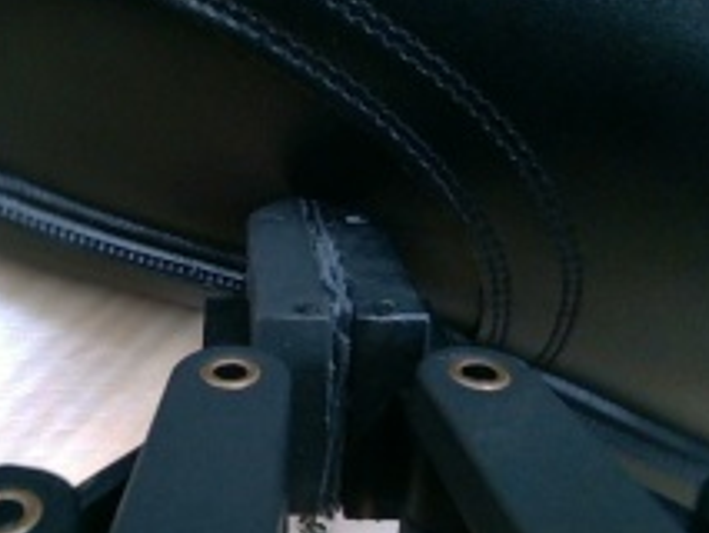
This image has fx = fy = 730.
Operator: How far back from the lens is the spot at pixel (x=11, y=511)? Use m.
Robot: 0.057 m.
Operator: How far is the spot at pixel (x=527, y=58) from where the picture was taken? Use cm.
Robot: 9.0 cm.
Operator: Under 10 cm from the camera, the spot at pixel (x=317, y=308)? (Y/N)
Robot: Y.
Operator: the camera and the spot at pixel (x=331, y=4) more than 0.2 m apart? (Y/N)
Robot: N.
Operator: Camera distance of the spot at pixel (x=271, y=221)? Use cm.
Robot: 9.9 cm.
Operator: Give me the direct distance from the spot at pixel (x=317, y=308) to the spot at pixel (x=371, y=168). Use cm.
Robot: 2.5 cm.
